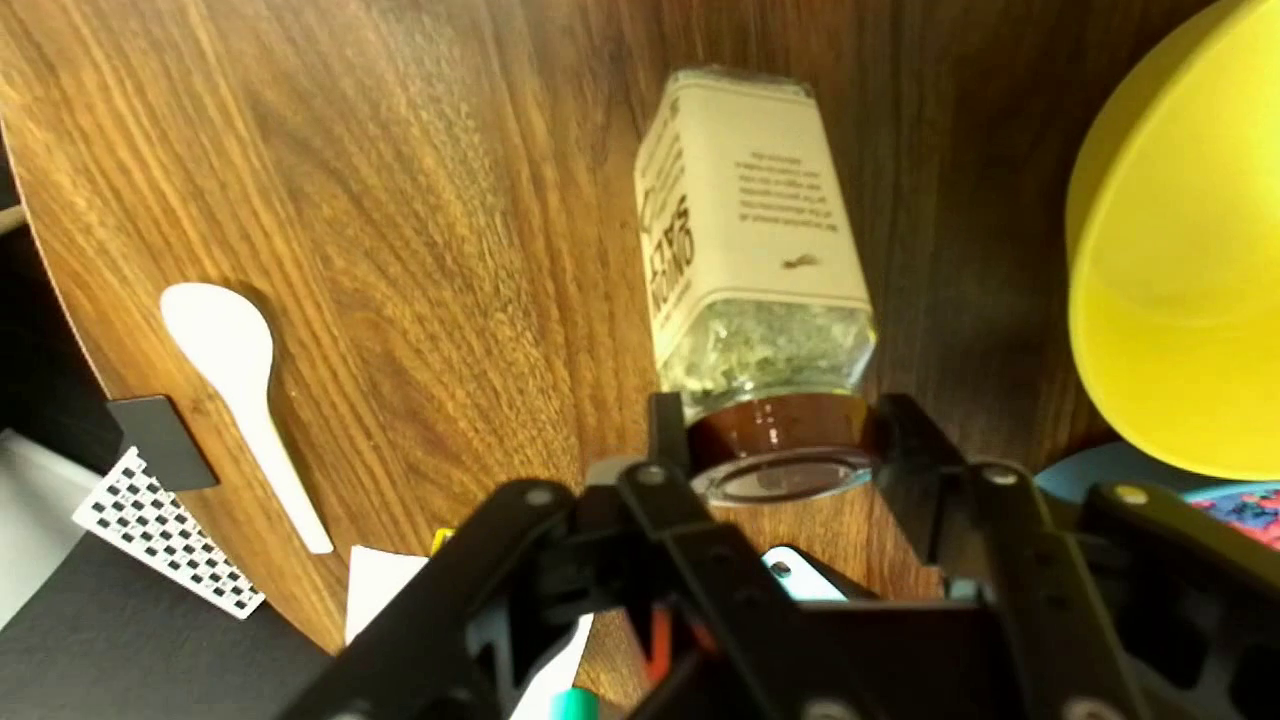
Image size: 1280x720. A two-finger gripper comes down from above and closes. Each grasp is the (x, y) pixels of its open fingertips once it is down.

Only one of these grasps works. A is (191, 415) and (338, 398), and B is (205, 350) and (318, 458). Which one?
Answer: A

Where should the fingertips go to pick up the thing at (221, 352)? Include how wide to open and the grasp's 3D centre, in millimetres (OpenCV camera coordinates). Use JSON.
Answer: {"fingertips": [[222, 418], [308, 404]], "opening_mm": 39, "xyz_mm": [-160, 20, 308]}

